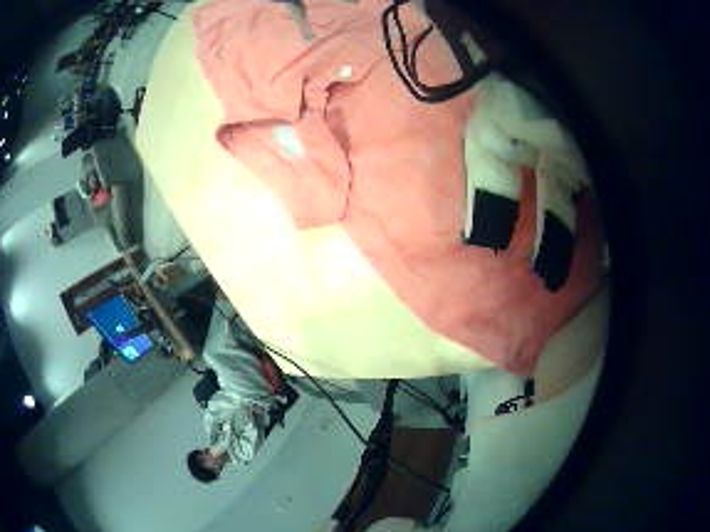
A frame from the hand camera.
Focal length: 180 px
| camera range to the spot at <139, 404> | 66.3 cm |
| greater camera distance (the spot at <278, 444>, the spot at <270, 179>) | The spot at <278, 444> |
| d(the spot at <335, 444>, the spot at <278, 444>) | 64.2 cm |
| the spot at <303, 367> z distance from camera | 34.2 cm |
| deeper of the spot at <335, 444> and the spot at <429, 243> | The spot at <335, 444> |
